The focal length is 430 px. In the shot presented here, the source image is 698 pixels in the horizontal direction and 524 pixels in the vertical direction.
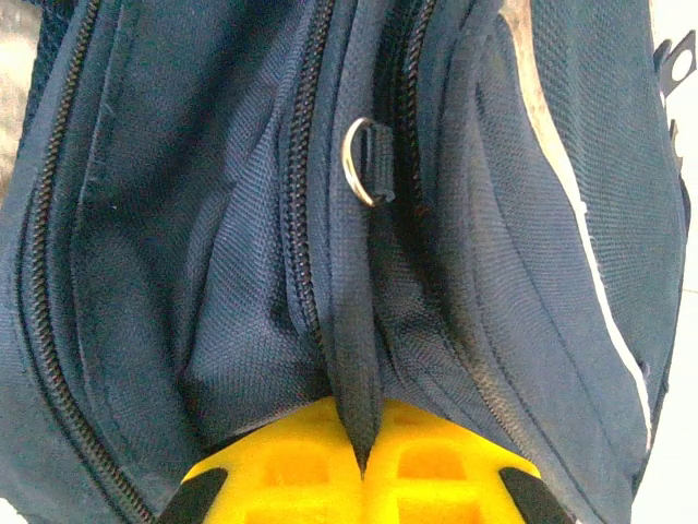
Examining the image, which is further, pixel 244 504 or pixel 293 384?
pixel 293 384

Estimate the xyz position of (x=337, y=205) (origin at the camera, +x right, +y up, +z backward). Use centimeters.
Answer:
(-0.1, 0.9, -7.2)

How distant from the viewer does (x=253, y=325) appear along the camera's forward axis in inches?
3.39

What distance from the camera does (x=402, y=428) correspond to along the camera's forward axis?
7.5 cm

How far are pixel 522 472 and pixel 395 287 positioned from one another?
4.0 centimetres

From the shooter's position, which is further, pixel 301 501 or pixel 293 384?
pixel 293 384

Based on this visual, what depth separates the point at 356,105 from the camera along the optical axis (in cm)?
7.0

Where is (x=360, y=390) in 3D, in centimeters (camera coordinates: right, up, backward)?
(0.3, -2.3, -7.7)

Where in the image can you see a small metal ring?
[360,162]

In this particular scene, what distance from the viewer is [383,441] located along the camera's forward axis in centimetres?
7.1

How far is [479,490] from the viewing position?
57 millimetres

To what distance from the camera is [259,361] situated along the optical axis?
0.089 m

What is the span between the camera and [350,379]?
0.076m

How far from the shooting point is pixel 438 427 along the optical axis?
0.075 m

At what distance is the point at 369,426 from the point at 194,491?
0.030 meters

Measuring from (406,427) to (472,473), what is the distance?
0.016 m

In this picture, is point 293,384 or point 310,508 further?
point 293,384
